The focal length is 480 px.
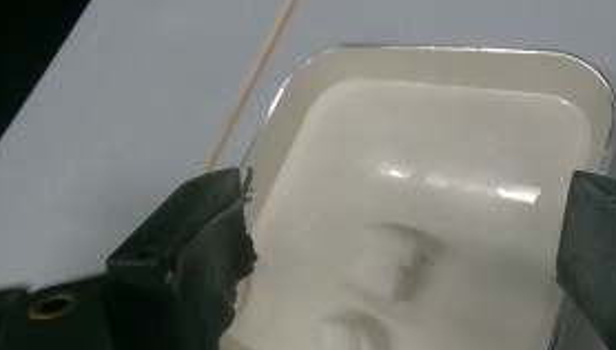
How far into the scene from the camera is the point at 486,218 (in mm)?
172

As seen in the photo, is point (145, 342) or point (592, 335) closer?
point (145, 342)

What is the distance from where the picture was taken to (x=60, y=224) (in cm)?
33.4

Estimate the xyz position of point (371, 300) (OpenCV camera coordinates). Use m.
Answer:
(0.025, 0.049, 0.185)

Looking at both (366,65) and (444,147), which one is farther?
(366,65)

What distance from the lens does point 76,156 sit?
0.364 meters

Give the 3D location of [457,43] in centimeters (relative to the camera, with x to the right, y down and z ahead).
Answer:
(7.0, -6.1, 21.8)

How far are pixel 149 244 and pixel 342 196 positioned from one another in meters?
0.145

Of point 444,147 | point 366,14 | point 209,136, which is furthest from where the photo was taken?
point 209,136

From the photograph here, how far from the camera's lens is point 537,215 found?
162 mm

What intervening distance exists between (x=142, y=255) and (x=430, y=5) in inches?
8.28

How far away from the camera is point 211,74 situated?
31.6 cm

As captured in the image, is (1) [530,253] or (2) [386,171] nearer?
(1) [530,253]

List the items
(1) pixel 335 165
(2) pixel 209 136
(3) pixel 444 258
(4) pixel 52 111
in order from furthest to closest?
(4) pixel 52 111 → (2) pixel 209 136 → (1) pixel 335 165 → (3) pixel 444 258

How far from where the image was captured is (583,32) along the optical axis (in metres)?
0.185

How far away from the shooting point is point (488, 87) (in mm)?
193

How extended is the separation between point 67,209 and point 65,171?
0.124ft

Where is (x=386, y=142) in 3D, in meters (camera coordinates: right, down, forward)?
(0.036, -0.014, 0.213)

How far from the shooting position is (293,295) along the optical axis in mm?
205

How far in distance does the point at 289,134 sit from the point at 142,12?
0.242 metres

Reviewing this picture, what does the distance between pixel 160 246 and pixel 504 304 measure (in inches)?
4.94

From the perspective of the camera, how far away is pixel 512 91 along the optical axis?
187 mm

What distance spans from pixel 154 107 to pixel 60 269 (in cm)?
11.8
